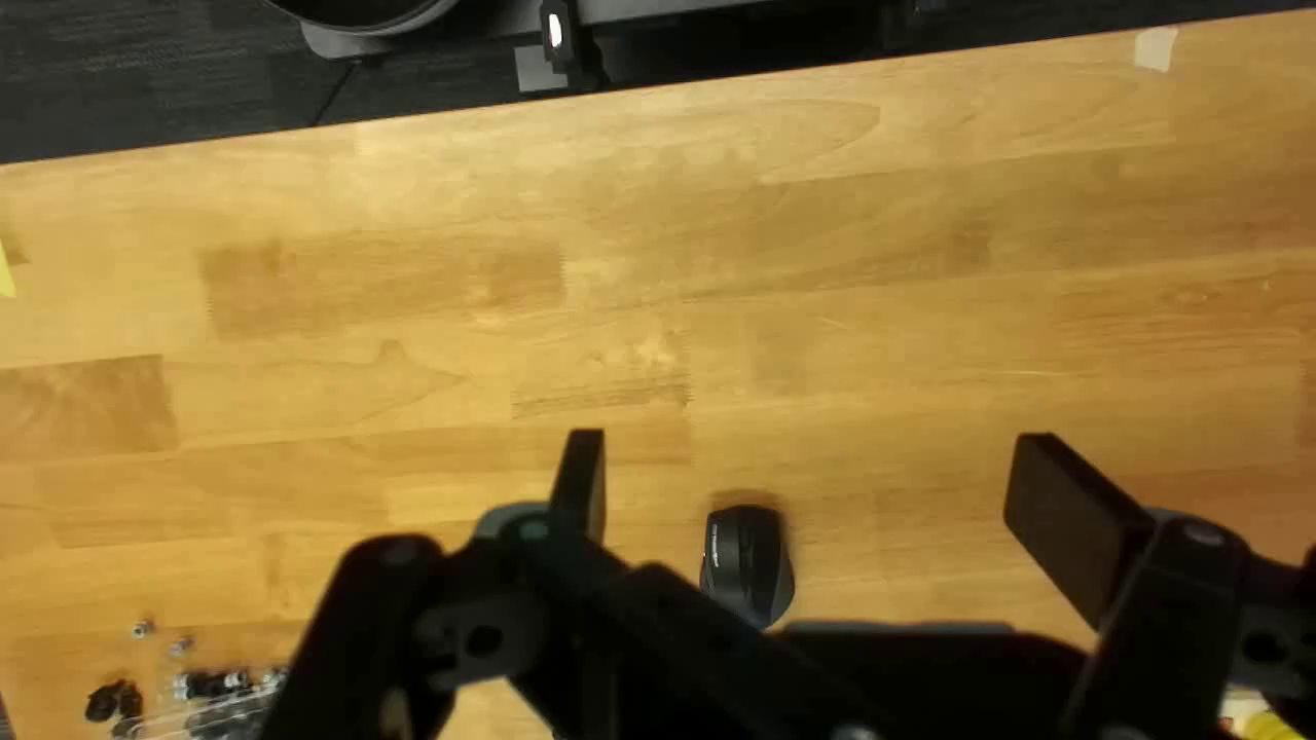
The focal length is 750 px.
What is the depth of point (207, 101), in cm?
147.9
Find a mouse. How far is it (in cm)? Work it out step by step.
Location: (746, 577)
Opposite edges: (702, 566), (791, 566)
Size in the image = 791 - 702 = 89 px
Actual size ≈ 6.6 cm
Depth = focal length · actual size / size in the image = 750 · 6.6 / 89 = 55.6 cm
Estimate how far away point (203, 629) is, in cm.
63.6
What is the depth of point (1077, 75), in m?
0.491
